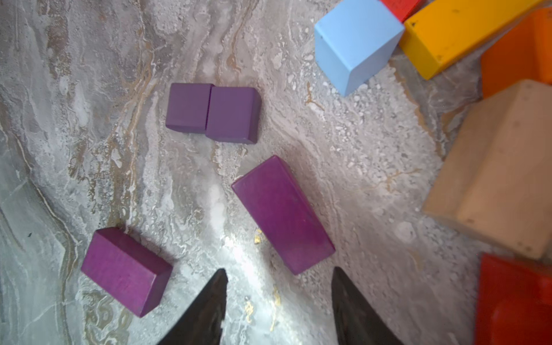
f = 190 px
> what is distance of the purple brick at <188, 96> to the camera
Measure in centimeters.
12.6 centimeters or so.
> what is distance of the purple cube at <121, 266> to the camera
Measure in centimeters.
12.8 centimeters or so.
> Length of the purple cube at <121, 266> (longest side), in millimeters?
Probably 61 millimeters.
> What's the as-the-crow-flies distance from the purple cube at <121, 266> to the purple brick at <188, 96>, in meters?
About 0.114 meters, straight-line.
